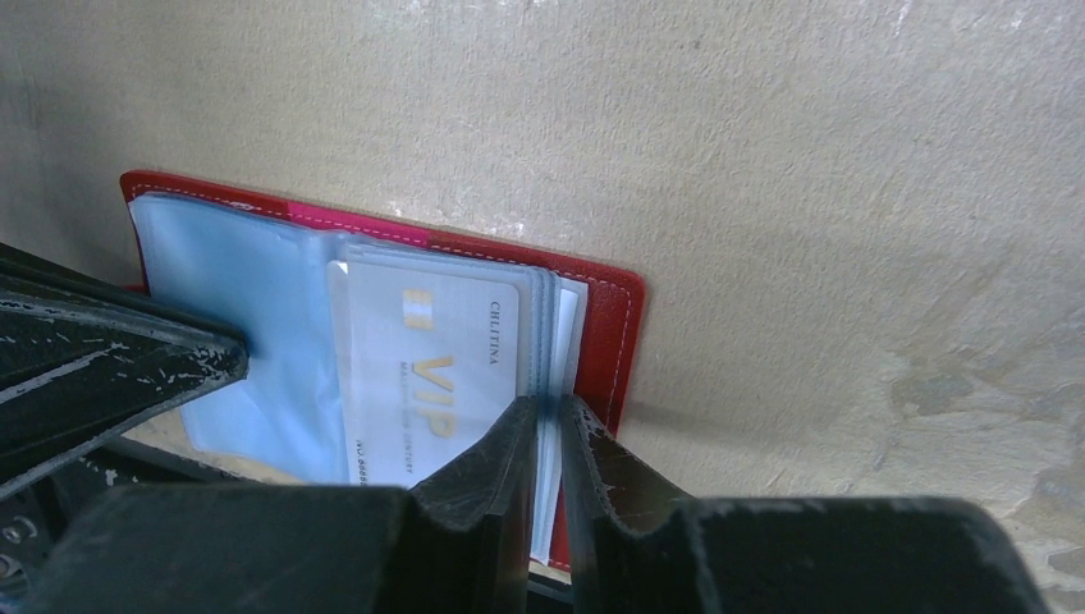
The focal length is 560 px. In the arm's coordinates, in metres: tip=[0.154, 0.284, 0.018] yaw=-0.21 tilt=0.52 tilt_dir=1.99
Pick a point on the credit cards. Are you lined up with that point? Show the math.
Credit cards: pixel (429, 371)
Where the gripper would land: (558, 392)
Offset right in the picture ≈ -0.036 m
Offset up in the picture ≈ 0.006 m
Picture right, in the arm's axes = (cos(yaw), sin(yaw)) = (cos(-0.21), sin(-0.21)) = (0.978, -0.208)
Picture up, in the arm's axes = (-sin(yaw), cos(yaw)) = (0.208, 0.978)
Move = offset right × picture right + offset up × picture up = -0.036 × (0.978, -0.208) + 0.006 × (0.208, 0.978) = (-0.034, 0.013) m
Target = tip + move = (0.154, 0.284) + (-0.034, 0.013) = (0.120, 0.297) m
Distance to move = √((-0.034)² + 0.013²) = 0.036 m
Lined up (within 0.02 m)? 0.036 ≥ 0.02, so no
